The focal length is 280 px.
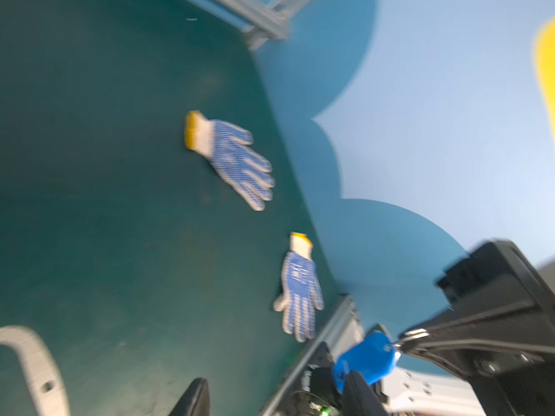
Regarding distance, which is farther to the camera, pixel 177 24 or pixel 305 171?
pixel 305 171

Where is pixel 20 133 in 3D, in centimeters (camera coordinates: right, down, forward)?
(-26.8, -7.2, 29.4)

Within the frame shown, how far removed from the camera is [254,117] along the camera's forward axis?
26.39 inches

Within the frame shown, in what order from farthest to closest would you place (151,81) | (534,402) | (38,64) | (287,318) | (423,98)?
(423,98) → (287,318) → (151,81) → (38,64) → (534,402)

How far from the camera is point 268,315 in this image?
1.650 feet

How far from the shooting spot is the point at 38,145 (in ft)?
0.994

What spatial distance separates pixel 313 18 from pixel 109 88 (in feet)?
1.725

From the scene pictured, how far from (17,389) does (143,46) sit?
45.3 cm

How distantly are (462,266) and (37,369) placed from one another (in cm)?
37.9

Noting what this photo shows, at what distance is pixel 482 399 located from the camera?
0.179 meters

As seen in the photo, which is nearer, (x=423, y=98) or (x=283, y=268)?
(x=283, y=268)

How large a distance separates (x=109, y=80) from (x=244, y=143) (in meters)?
0.261

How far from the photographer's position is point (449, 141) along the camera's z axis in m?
0.610

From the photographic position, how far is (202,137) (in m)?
0.491

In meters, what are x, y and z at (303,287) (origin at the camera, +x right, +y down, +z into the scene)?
(0.055, 0.167, 0.603)

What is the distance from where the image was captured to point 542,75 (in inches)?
20.61

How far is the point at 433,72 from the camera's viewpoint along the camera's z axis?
60.6 centimetres

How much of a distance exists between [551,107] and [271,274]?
582mm

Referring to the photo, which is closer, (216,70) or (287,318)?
(287,318)

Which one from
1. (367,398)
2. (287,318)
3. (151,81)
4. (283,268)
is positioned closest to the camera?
(367,398)

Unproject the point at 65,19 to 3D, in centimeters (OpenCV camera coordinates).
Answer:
(-27.2, -22.5, 37.5)

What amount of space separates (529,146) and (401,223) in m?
0.267

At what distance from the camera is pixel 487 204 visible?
1.948 ft
